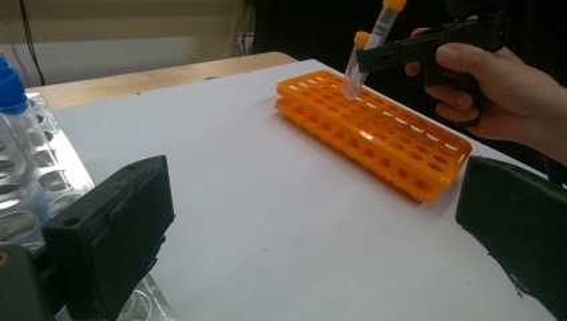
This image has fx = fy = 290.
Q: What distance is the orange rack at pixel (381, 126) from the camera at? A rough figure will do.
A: around 36 centimeters
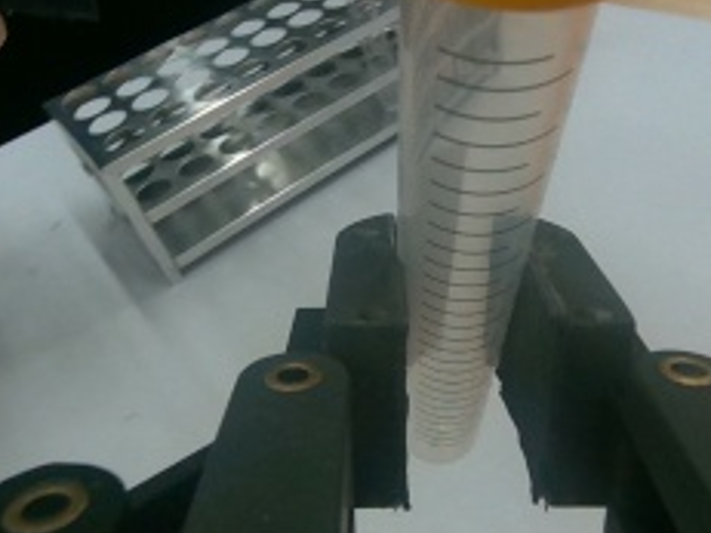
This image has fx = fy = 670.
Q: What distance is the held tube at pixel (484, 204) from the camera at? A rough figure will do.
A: around 7 centimeters
